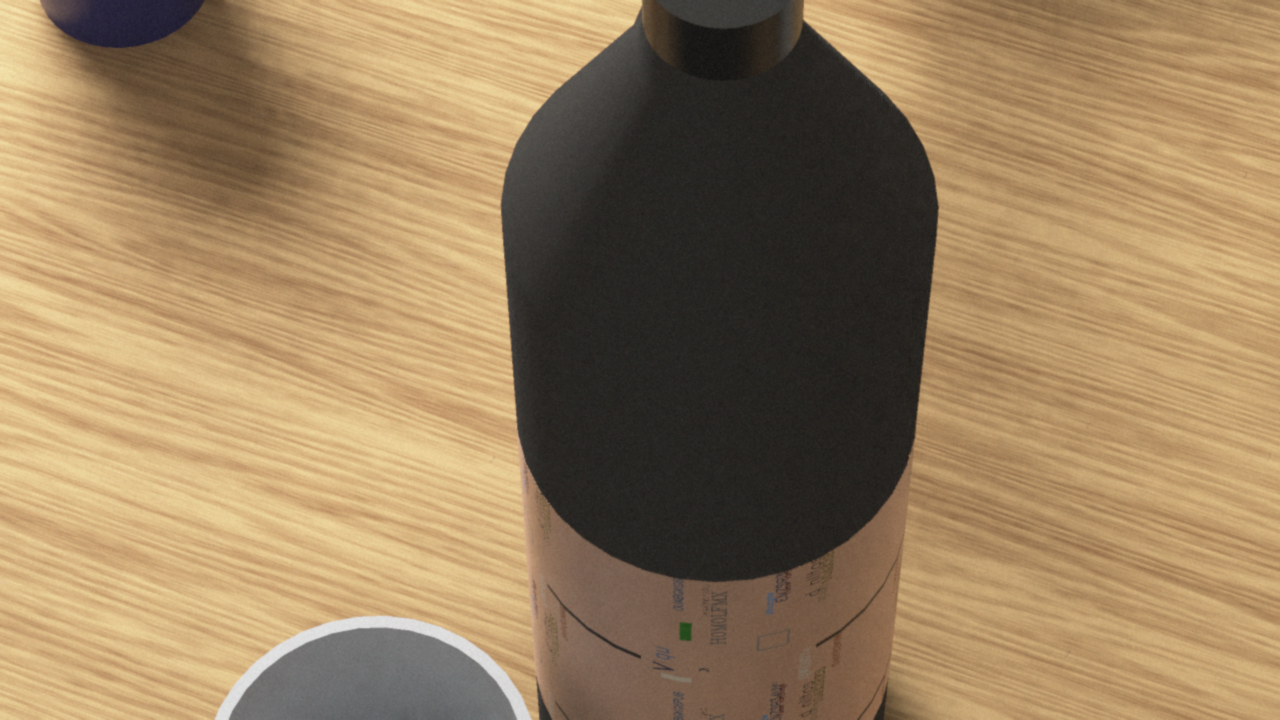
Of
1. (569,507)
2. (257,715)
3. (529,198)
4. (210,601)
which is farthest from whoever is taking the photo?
(210,601)

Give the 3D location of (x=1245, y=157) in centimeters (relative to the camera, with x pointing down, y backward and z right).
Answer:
(-5.7, -100.5, 17.0)

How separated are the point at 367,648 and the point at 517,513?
0.348 feet

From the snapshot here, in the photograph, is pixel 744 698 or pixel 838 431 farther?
pixel 744 698

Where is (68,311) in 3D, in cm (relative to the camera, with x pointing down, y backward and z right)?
(-1.3, -98.1, -15.7)

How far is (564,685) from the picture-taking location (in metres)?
0.840

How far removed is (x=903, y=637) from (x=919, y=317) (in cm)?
22.2

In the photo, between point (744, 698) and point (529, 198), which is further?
point (744, 698)

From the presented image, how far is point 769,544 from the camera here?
2.455 feet

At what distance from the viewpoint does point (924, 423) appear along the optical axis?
3.149 ft

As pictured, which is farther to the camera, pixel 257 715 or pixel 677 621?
pixel 257 715

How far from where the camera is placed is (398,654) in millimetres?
851

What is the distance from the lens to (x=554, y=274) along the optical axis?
69.8 cm

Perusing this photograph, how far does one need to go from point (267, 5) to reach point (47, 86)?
0.068 metres

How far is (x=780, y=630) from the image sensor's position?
2.569ft

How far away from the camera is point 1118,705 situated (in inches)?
36.02

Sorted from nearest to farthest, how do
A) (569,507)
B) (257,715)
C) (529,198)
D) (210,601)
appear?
(529,198), (569,507), (257,715), (210,601)

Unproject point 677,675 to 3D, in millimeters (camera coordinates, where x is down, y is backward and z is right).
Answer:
(71, -798, 8)

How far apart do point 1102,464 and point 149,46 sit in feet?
0.984

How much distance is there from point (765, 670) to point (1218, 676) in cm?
17.2

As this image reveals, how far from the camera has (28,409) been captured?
965mm

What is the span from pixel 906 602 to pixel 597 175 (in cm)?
27.8

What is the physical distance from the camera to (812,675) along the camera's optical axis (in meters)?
0.809
